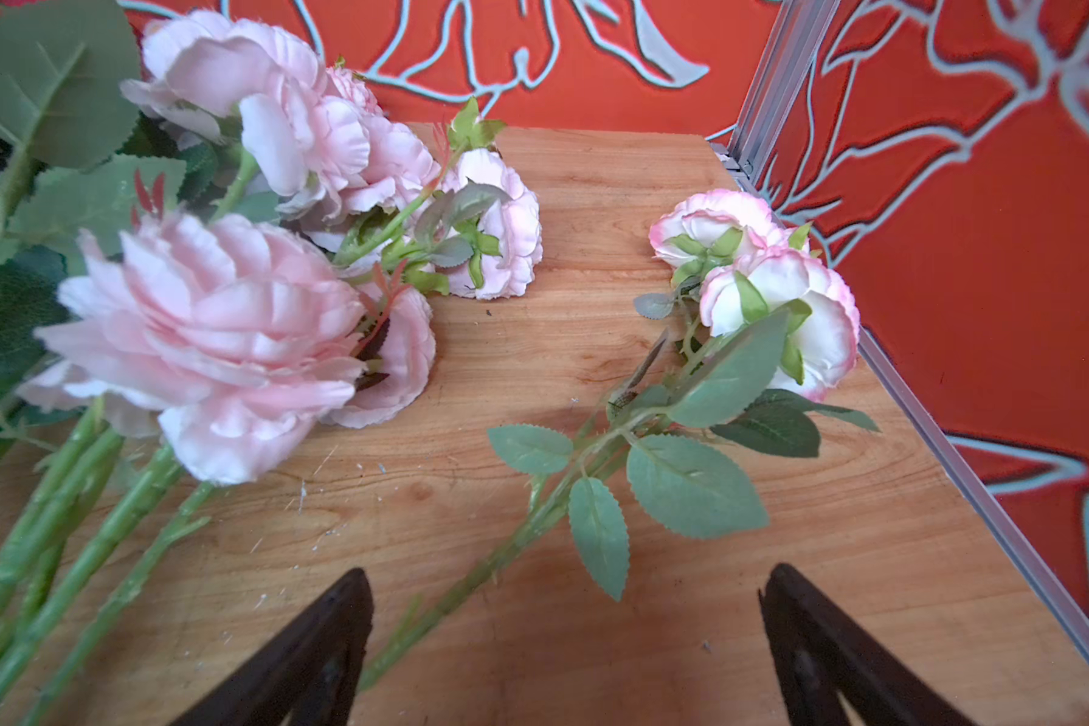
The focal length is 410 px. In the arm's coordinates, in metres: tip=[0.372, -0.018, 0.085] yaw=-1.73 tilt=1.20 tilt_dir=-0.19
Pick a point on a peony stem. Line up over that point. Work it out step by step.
Peony stem: at (249, 168)
Spot straight below the gripper: (549, 643)
Offset right in the picture ≈ -0.126 m
Offset up in the picture ≈ 0.134 m
Picture right, in the arm's axes = (cos(yaw), sin(yaw)) = (cos(-1.73), sin(-1.73)) = (-0.159, -0.987)
Picture up, in the arm's axes = (-sin(yaw), cos(yaw)) = (0.987, -0.159)
Move = offset right * picture right + offset up * picture up = -0.126 * (-0.159, -0.987) + 0.134 * (0.987, -0.159) = (0.152, 0.103) m
Goal = tip + move = (0.372, -0.018) + (0.152, 0.103) = (0.524, 0.085) m
Length of the move = sqrt(0.152^2 + 0.103^2) = 0.184 m
Lined up already (within 0.02 m)? 0.184 >= 0.02, so no
